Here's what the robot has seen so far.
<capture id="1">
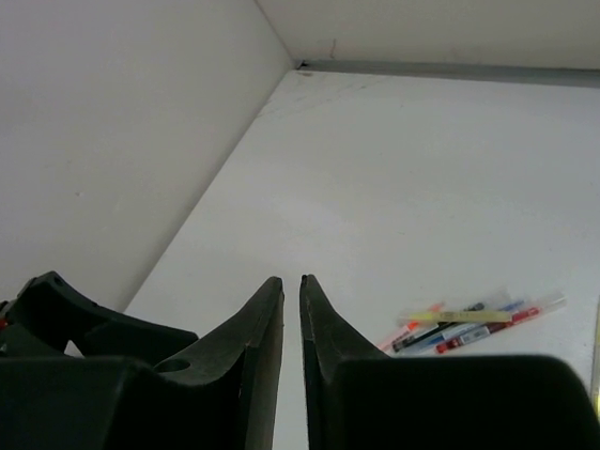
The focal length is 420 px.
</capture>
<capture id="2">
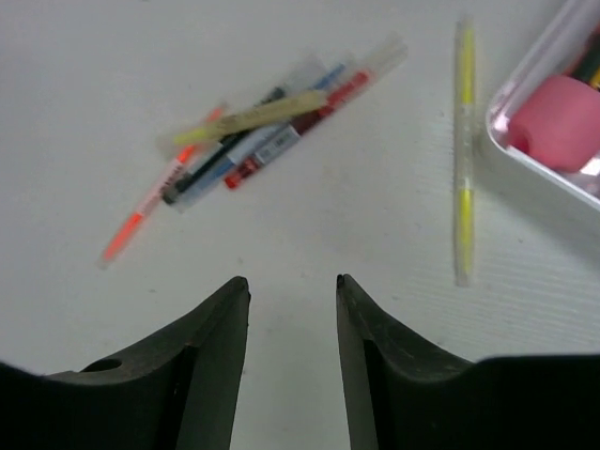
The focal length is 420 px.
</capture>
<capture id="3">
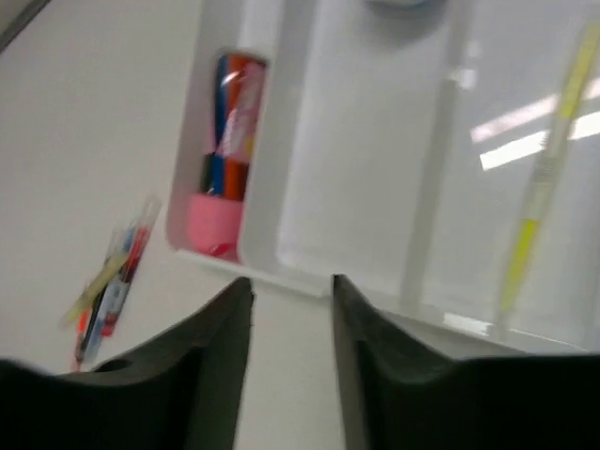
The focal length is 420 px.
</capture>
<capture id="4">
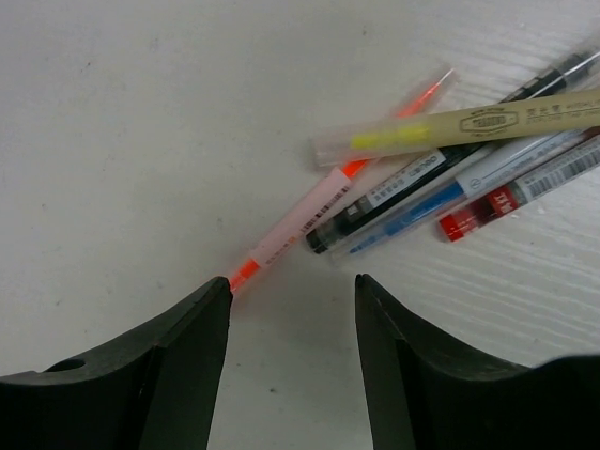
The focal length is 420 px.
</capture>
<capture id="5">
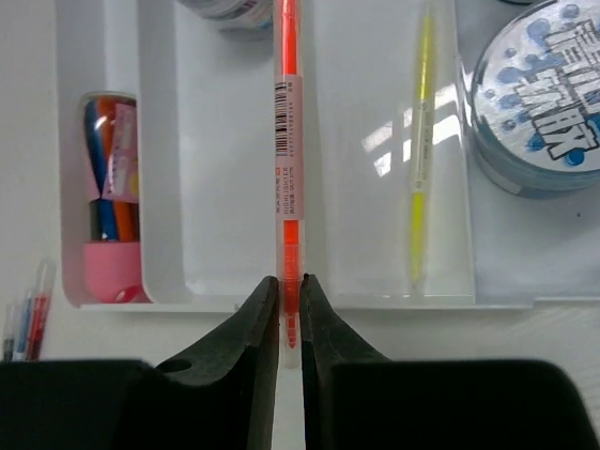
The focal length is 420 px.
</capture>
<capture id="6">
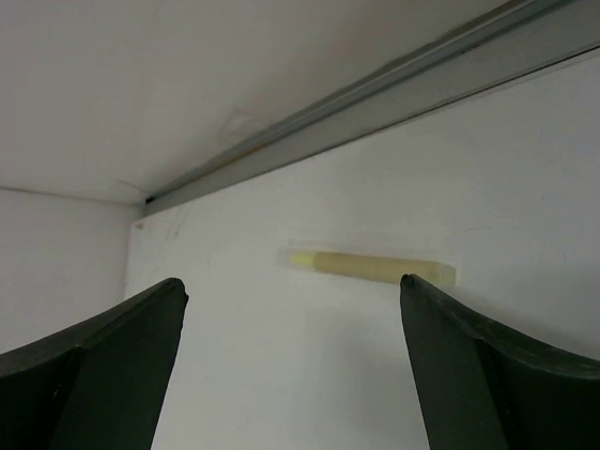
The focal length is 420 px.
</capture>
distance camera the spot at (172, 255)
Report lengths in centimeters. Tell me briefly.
The depth is 45.4 centimetres.
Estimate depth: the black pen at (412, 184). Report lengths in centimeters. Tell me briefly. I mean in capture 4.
14.9 centimetres.
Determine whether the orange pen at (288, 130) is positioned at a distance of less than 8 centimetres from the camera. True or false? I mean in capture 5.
False.
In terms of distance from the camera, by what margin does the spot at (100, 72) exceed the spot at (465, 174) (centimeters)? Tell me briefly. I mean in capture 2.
Close to 9.1 centimetres.
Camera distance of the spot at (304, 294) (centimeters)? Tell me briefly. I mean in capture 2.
That's 26.4 centimetres.
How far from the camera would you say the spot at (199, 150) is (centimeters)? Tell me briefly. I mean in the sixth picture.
About 37.5 centimetres from the camera.
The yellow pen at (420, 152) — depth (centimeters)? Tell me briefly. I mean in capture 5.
About 22.6 centimetres from the camera.
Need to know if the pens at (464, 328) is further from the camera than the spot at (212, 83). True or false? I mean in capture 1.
False.
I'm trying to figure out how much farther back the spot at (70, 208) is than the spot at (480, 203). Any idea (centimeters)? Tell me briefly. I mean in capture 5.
Just about 7.1 centimetres.
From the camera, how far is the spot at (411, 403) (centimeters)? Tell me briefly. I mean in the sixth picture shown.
It's 17.6 centimetres away.
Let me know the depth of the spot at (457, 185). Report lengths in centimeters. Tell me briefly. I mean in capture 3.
Its depth is about 22.1 centimetres.
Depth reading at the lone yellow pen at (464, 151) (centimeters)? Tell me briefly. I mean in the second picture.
23.6 centimetres or so.
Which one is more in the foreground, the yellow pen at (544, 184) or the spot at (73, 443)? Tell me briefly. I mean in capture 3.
The spot at (73, 443) is in front.
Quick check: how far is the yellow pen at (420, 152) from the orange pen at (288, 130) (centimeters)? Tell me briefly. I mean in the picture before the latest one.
About 11.0 centimetres.
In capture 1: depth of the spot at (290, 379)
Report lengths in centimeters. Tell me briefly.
About 52.5 centimetres from the camera.
